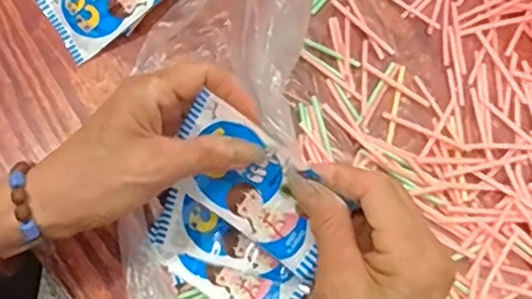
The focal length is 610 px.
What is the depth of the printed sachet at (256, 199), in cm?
34.0
